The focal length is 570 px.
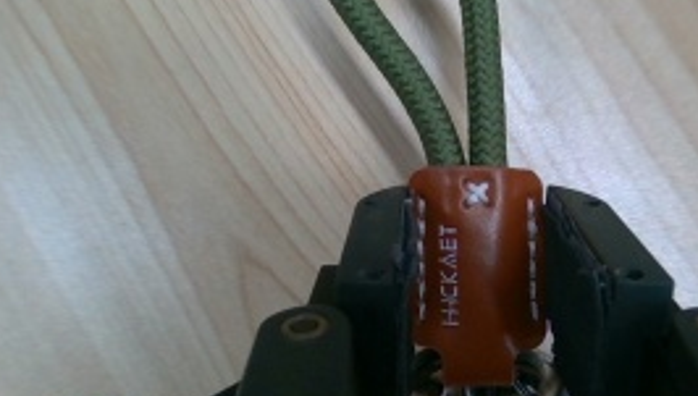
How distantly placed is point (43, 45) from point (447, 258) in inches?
4.39

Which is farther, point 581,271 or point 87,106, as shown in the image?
point 87,106

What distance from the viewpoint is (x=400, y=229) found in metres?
0.087

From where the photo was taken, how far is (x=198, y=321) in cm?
13.5

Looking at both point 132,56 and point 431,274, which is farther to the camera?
point 132,56

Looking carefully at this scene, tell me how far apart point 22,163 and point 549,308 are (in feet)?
0.404

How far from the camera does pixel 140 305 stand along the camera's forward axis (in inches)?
5.41

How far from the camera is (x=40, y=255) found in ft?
0.464

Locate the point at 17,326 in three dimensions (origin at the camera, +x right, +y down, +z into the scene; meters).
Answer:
(-0.075, 0.029, 0.141)

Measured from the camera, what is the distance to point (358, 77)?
134 millimetres

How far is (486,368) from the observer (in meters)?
0.092

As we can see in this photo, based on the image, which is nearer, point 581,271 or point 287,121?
point 581,271

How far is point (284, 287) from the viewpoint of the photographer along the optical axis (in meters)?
0.133

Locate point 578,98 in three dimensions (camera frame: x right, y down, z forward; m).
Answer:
(0.053, -0.023, 0.127)

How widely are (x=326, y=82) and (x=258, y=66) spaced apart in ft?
0.054

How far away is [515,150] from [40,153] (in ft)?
0.362

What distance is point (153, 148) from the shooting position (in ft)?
0.459

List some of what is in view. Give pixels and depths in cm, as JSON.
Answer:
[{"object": "table", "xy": [72, 150], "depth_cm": 14.2}]
